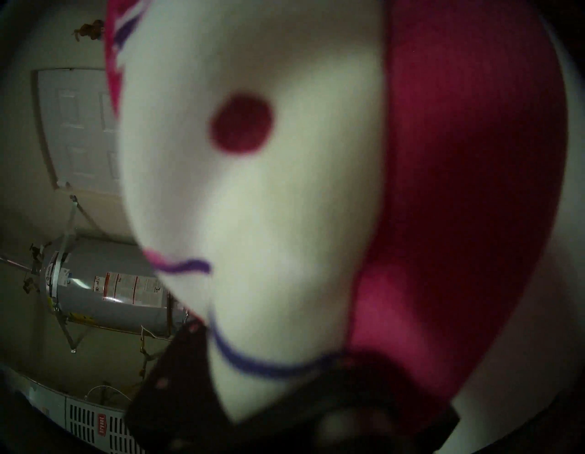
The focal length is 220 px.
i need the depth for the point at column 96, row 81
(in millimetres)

The depth is 807 mm.

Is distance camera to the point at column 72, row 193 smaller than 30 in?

no

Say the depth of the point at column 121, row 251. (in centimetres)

Close to 148.5 cm.

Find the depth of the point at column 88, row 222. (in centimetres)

It's 143.6 cm away.

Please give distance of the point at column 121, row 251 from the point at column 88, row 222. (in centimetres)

That's roughly 34.5 cm.

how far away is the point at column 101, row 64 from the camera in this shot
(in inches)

The camera is 29.4 in from the point at column 101, row 64.

